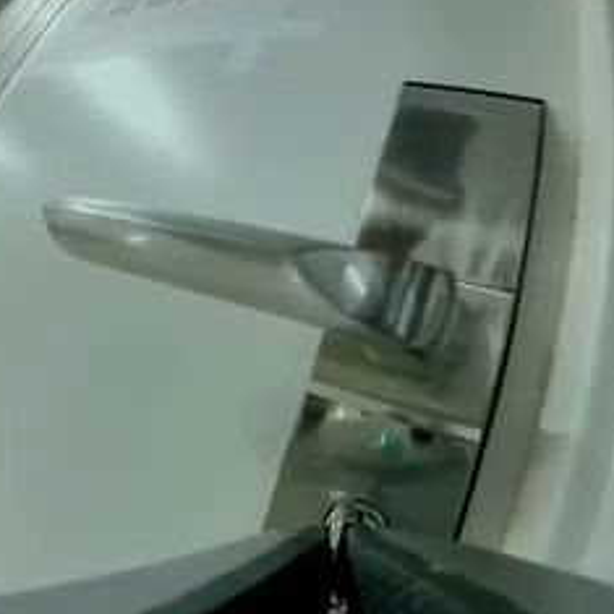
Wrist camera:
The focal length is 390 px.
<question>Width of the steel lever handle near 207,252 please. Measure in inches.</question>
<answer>I'd put it at 0.8 inches.</answer>
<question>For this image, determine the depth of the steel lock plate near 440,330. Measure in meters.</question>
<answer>The camera is 0.092 meters from the steel lock plate near 440,330.</answer>
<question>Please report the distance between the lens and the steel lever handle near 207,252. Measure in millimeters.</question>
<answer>Around 97 millimeters.</answer>
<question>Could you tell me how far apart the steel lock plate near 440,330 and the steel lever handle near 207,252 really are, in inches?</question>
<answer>Roughly 2.4 inches.</answer>
